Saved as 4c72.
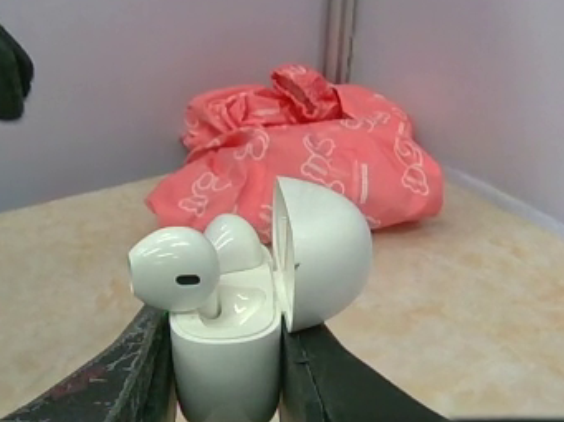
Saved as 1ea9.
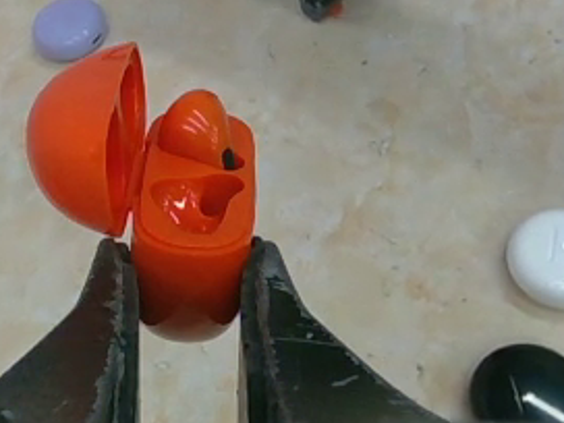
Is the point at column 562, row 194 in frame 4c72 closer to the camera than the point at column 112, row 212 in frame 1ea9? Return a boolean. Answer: False
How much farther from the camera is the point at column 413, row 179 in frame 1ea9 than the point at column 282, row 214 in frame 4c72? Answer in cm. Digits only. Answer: 31.6
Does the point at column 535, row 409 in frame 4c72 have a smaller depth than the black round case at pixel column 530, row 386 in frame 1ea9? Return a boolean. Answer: False
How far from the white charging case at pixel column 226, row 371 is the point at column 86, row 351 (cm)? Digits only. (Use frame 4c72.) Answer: 42.5
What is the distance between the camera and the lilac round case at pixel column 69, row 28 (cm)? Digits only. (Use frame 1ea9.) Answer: 50.9
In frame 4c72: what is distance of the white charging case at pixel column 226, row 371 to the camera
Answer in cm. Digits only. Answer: 11.0
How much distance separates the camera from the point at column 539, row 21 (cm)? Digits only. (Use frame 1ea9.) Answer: 48.5
